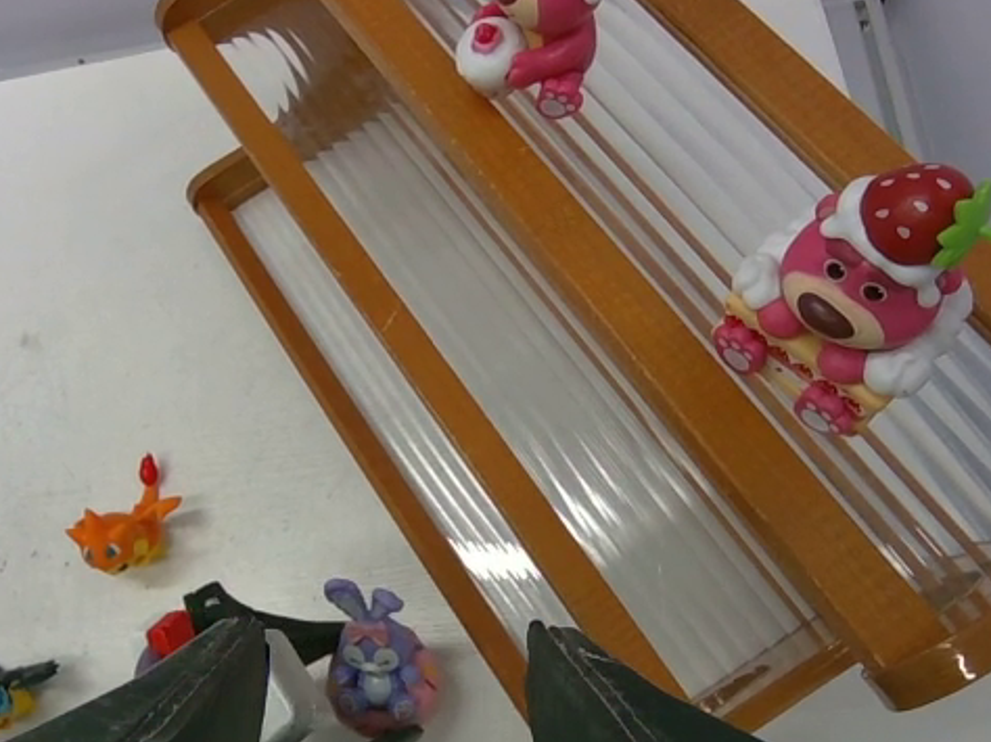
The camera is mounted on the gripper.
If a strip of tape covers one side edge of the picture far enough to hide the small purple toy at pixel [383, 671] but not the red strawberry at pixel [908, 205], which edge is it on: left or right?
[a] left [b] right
[a] left
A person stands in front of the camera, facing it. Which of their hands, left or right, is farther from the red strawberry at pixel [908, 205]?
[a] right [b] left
[a] right
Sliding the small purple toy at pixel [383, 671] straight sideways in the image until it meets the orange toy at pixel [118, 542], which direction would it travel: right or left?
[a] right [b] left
[b] left
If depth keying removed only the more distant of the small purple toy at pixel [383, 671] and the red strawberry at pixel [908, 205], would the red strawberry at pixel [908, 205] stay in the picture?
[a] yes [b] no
[a] yes
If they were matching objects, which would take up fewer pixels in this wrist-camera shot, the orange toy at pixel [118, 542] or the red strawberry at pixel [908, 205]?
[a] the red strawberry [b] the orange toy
[b] the orange toy
